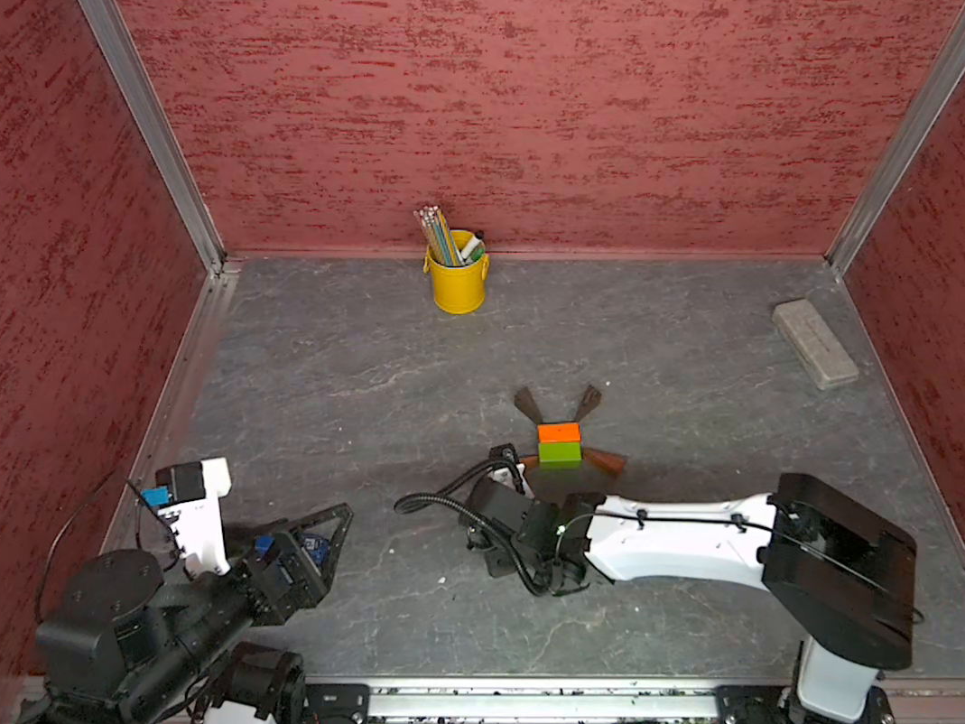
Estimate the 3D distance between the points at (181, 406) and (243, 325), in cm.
16.6
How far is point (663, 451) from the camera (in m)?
0.989
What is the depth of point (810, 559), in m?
0.461
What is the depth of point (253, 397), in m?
1.040
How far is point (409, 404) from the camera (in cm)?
103.0
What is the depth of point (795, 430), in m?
1.010
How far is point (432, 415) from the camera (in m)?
1.023
